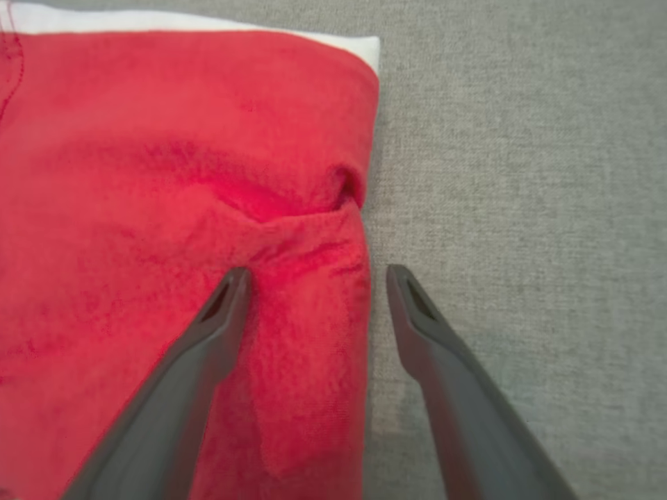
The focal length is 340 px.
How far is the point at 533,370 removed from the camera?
0.104m

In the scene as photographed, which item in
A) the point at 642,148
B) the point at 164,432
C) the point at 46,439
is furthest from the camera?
the point at 642,148

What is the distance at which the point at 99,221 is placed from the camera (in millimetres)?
94

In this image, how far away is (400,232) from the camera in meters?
0.119

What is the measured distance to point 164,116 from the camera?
0.097 m

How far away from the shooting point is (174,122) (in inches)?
3.78

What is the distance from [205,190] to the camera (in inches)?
3.88

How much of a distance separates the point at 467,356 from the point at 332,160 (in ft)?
0.196

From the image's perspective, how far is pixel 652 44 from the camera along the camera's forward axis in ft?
0.428

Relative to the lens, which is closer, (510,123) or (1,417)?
(1,417)

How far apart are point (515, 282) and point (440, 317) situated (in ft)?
0.128

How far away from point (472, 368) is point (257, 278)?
0.199 ft

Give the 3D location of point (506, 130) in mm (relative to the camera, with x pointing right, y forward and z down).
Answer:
(61, 126, -42)

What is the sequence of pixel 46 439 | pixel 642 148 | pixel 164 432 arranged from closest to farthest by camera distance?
1. pixel 164 432
2. pixel 46 439
3. pixel 642 148

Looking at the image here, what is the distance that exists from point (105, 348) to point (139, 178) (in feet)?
0.170

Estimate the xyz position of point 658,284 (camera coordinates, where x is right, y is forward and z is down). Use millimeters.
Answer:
(96, 106, 10)

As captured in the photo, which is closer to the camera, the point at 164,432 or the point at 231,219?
the point at 164,432

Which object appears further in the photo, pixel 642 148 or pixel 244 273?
pixel 642 148

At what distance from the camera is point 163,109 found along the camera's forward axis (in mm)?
97

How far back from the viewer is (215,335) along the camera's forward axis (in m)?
0.077

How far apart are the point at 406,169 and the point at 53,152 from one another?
0.116 metres

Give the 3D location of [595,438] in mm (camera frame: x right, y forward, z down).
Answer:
(72, 98, 52)

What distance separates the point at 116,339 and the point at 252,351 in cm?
4.1
